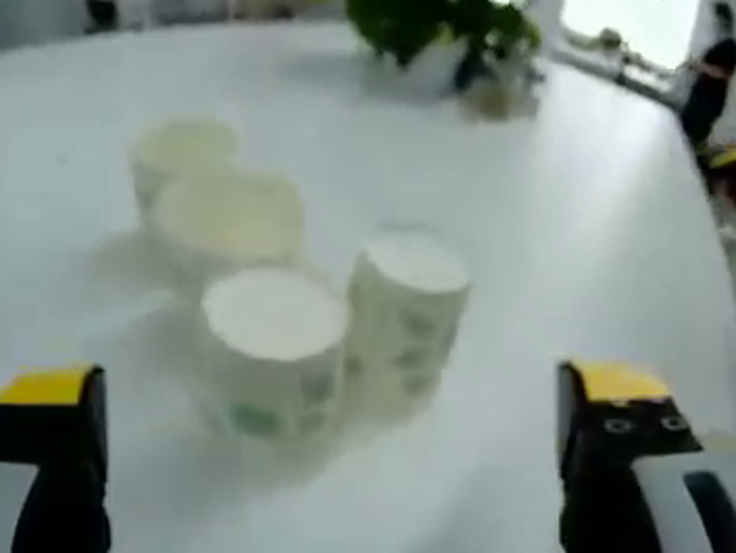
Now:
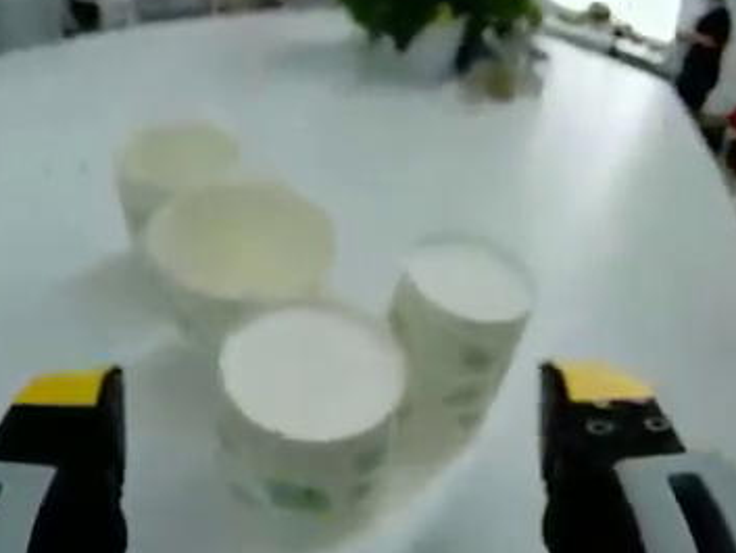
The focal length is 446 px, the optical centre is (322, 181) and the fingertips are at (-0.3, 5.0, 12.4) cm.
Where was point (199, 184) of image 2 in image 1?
[207, 169]
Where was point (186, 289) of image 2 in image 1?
[189, 251]
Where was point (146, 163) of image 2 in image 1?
[158, 152]
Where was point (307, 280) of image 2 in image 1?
[288, 252]
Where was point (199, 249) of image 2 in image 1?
[203, 220]
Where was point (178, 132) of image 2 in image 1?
[189, 127]
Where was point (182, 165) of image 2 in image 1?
[191, 153]
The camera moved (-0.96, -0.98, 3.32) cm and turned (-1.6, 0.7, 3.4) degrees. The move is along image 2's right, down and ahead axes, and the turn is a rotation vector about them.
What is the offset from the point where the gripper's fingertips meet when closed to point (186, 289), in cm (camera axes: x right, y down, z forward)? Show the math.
Match in image 1: (189, 251)
Lens distortion: small
With the camera's turn undone = (189, 251) rotated by (1.6, -0.7, -3.4) degrees = (188, 246)
Disparity in y = 246 - 289 = -43 px
Pixels from centre = 246 - 181 = 65 px
Depth = (focal length * move down - pixels from centre * move ahead) / disparity = (446 * (-0.98) - 65 * 3.32) / (-43) = (-437.08 - 215.8) / (-43) = -652.88 / (-43) = 15.2 cm
Right of the camera ~ -4.9 cm
Down from the camera ~ 3.9 cm
From the fingertips = (right, down, depth) - fingertips = (-4.9, 3.9, 15.2) - (-0.3, 5.0, 12.4) = (-4.6, -1.1, 2.8) cm
Between the fingers? no
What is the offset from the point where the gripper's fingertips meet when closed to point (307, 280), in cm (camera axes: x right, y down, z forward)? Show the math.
Match in image 1: (288, 252)
Lens distortion: small
With the camera's turn undone = (288, 252) rotated by (1.6, -0.7, -3.4) degrees = (287, 241)
Disparity in y = 241 - 280 = -39 px
Pixels from centre = 241 - 181 = 60 px
Depth = (focal length * move down - pixels from centre * move ahead) / disparity = (446 * (-0.98) - 60 * 3.32) / (-39) = (-437.08 - 199.2) / (-39) = -636.28 / (-39) = 16.3 cm
Right of the camera = (x - centre x) * depth / focal length = (307 - 322) * 16.3 / 446 = -0.5 cm
Down from the camera = (y - centre y) * depth / focal length = (280 - 181) * 16.3 / 446 = 3.6 cm
From the fingertips = (right, down, depth) - fingertips = (-0.5, 3.6, 16.3) - (-0.3, 5.0, 12.4) = (-0.2, -1.4, 3.9) cm
Between the fingers? no
